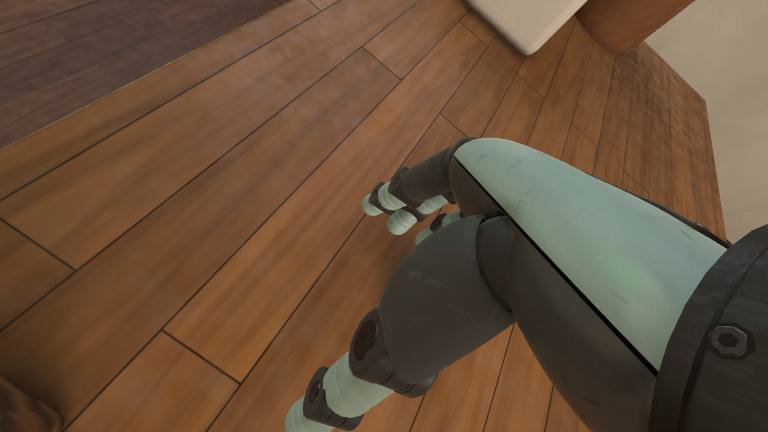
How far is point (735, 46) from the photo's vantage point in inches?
88.12

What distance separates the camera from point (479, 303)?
0.075 meters

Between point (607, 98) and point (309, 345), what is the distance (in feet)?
3.814

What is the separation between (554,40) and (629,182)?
0.507 meters

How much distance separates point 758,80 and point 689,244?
3.503m

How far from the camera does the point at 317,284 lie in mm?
433

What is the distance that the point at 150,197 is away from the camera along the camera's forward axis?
38.9 cm

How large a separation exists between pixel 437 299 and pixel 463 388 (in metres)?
0.454

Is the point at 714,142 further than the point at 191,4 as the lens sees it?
Yes

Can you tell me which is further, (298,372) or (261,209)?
(261,209)

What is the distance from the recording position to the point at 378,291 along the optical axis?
0.466 metres

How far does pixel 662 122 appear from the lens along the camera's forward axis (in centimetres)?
118.6

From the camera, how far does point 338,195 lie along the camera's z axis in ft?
1.637

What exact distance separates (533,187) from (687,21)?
325.0 cm

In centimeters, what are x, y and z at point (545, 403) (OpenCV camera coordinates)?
(24.6, 28.6, 51.2)

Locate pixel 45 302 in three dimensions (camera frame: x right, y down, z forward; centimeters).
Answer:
(-31.9, 8.1, 31.6)

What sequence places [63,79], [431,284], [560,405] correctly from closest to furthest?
[431,284] < [560,405] < [63,79]

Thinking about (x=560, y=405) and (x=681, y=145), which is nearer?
(x=560, y=405)

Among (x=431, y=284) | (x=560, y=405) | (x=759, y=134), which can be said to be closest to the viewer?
(x=431, y=284)

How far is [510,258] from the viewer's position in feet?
0.229

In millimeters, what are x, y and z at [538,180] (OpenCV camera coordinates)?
(35, -8, 77)

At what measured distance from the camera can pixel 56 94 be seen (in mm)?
1250

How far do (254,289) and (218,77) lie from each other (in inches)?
12.46
